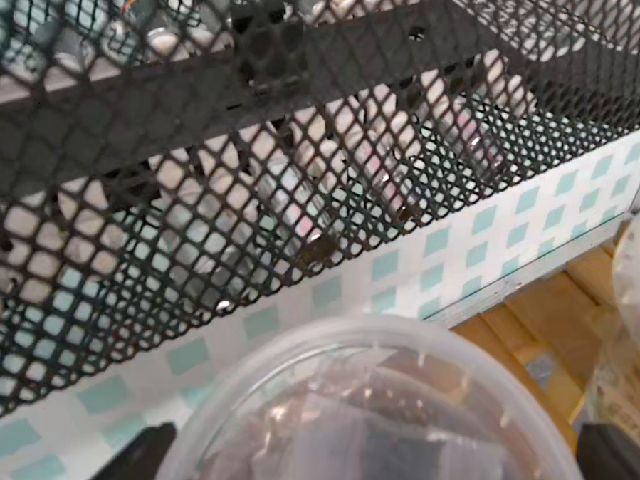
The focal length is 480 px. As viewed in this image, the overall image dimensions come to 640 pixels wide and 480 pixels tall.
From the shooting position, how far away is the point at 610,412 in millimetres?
137

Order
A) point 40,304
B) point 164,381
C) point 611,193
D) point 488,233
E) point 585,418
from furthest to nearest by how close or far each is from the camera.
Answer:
point 611,193
point 488,233
point 164,381
point 585,418
point 40,304

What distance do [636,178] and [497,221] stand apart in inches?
10.14

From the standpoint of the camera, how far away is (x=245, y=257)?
12.0 cm

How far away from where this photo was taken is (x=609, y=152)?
517 mm

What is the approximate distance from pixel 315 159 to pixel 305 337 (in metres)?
0.054

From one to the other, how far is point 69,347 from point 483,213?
1.387 feet

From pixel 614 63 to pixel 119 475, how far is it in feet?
0.588

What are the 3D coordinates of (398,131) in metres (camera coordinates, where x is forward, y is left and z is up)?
(0.140, -0.024, 0.031)

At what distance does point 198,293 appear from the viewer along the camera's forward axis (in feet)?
0.385

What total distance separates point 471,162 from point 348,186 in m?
0.041

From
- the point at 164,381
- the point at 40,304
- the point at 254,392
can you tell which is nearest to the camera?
the point at 254,392

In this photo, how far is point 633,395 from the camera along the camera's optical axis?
0.123 m

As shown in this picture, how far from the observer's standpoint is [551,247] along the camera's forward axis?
23.04 inches

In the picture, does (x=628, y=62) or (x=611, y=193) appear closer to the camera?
(x=628, y=62)

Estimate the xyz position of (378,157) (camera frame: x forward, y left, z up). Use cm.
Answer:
(13.3, -1.7, 2.3)

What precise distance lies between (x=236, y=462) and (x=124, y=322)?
0.149 ft

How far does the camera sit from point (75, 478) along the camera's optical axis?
41.8cm

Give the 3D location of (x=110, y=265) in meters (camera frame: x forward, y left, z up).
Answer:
(0.116, 0.047, -0.005)

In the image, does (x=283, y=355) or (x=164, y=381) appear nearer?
(x=283, y=355)

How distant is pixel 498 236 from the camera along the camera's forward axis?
510mm

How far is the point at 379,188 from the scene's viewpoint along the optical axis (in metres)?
0.132

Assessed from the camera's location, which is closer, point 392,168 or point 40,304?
point 40,304
